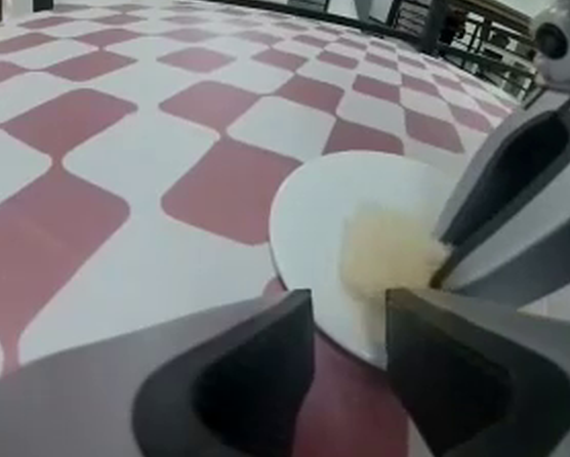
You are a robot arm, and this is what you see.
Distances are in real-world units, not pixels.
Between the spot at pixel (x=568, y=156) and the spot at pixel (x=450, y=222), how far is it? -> 5.6 cm.
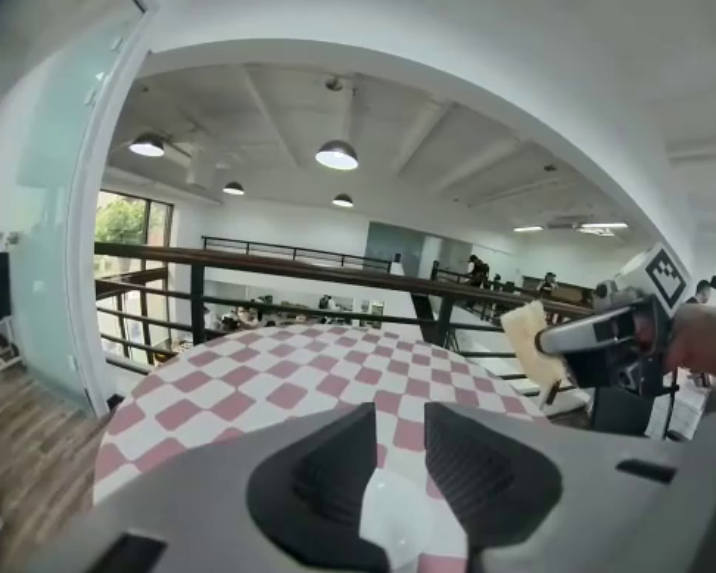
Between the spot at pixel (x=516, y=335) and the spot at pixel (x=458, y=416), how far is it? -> 17.0 cm.
